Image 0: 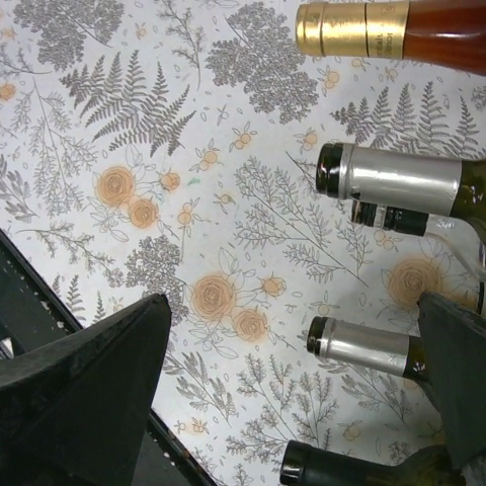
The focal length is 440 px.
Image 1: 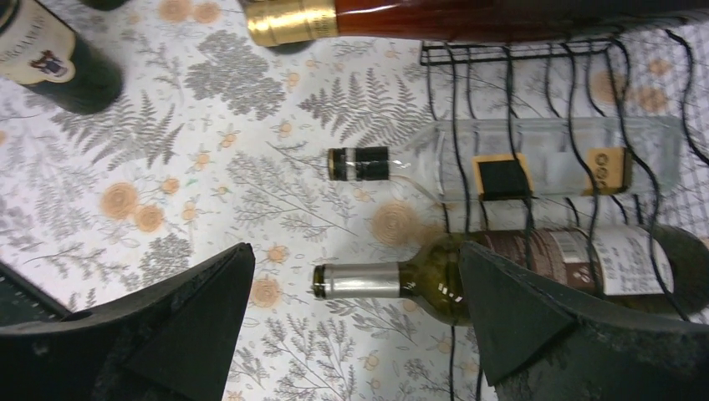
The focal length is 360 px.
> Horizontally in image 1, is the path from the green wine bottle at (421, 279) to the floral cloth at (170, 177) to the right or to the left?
Left
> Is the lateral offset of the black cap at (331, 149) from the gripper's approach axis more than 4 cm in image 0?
Nope
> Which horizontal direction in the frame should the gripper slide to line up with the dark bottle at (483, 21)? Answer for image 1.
Right
